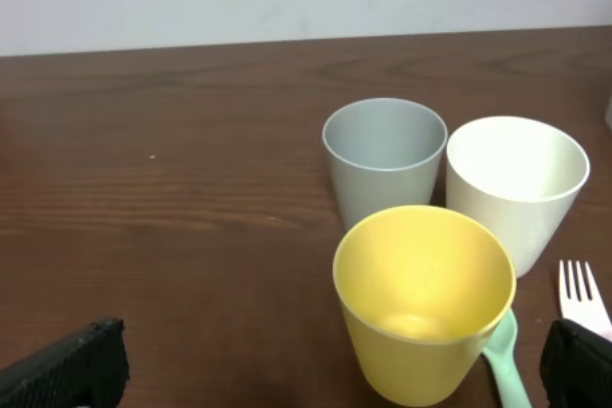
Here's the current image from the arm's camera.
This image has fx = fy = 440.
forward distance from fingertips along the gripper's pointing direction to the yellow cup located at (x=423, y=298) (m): 0.125
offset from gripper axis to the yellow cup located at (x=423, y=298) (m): right: 0.055, then down: 0.094
